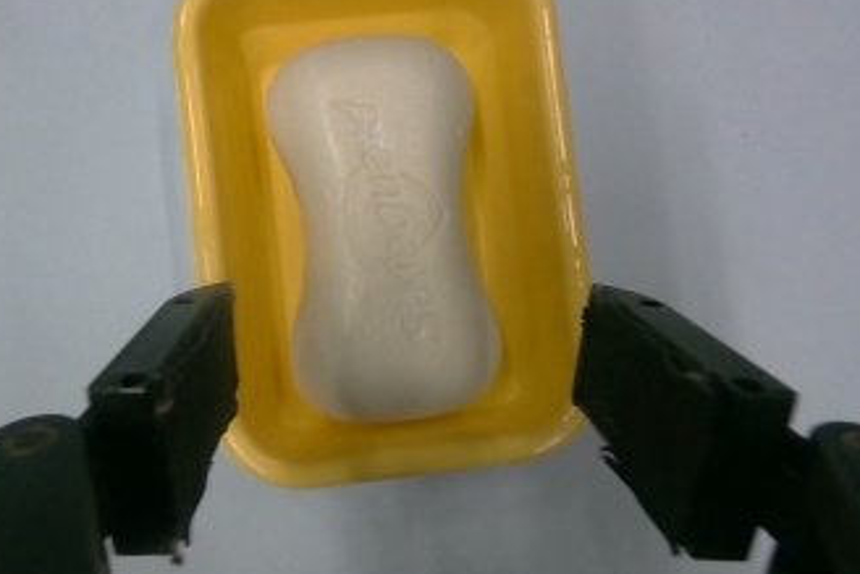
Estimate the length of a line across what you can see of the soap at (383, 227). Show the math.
Physical span ≈ 8.8 cm
Opposite edges: (364, 37), (403, 418)
Span in pixels = √((403 − 364)² + (418 − 37)²) = 383 px
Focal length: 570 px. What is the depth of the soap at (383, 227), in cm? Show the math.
Distance from the camera = focal length × physical span / span in pixels = 570 × 8.8 / 383 = 13.1 cm
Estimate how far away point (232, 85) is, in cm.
14.7
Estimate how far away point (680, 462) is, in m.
0.074
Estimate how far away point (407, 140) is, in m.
0.126
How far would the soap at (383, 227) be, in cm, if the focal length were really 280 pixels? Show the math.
Distance from the camera = focal length × physical span / span in pixels = 280 × 8.8 / 383 = 6.4 cm
